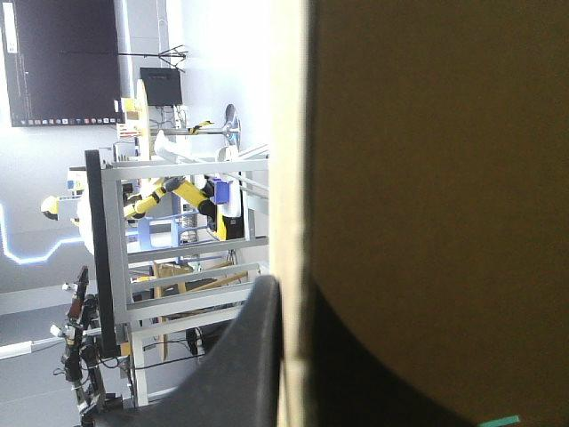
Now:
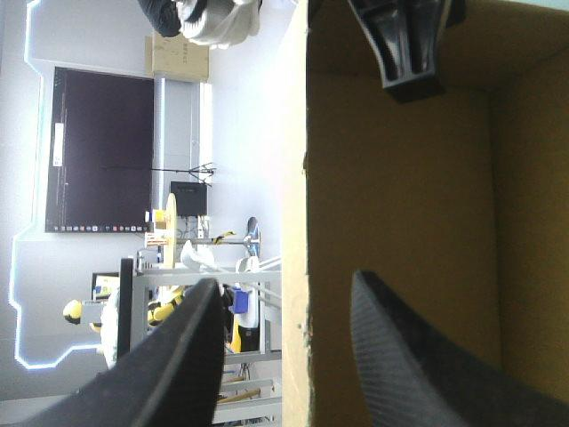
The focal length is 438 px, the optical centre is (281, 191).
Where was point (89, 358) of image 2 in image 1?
[78, 252]
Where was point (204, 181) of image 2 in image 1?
[176, 67]
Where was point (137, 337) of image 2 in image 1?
[114, 230]
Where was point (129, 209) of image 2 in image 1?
[99, 99]
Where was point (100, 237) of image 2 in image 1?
[72, 131]
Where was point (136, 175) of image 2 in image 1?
[101, 62]
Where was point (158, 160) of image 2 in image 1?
[124, 43]
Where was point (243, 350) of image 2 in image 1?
[229, 238]
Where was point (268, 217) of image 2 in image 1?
[247, 104]
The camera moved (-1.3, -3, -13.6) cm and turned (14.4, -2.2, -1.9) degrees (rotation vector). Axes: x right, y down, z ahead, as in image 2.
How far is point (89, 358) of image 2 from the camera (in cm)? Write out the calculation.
Same point in image 1: (78, 252)
Lens distortion: small
With the camera's turn undone = (78, 252) rotated by (-14.4, 2.2, 1.9) degrees = (81, 362)
Shift in x = 81 - 89 = -8 px, too small to triangulate
Depth by eye ≈ 507.3 cm
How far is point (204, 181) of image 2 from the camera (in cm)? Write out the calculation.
Same point in image 1: (176, 67)
Lens distortion: small
With the camera's turn undone = (176, 67) rotated by (-14.4, 2.2, 1.9) degrees = (200, 178)
Shift in x = 200 - 204 = -4 px, too small to triangulate
Depth by eye ≈ 574.5 cm
